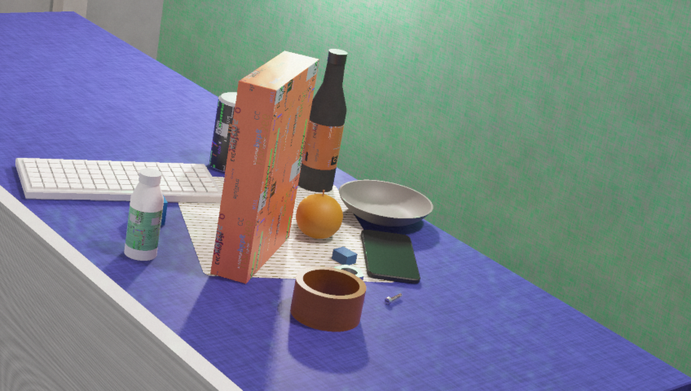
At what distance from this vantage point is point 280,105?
170.6 centimetres

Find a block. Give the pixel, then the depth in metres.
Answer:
[344, 256], 1.877 metres

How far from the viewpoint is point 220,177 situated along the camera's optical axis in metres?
2.12

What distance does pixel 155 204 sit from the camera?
1758 millimetres

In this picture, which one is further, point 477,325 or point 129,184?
point 129,184

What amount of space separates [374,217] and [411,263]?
0.415 ft

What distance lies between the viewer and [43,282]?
1396mm

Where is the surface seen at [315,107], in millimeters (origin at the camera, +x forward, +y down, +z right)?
(2086, -141, -48)

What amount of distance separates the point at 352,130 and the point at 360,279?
0.88 meters

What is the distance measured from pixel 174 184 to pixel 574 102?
26.33 inches

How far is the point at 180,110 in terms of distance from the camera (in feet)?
7.86

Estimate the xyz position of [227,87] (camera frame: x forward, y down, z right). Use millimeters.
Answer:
(2891, -239, -261)

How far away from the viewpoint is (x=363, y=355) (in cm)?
164.1

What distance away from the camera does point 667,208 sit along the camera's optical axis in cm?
202.9

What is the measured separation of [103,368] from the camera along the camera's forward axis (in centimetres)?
131.6

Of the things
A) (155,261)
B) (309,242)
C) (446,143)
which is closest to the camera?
(155,261)

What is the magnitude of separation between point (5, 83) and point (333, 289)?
918mm

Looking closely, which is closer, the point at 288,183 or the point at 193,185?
the point at 288,183
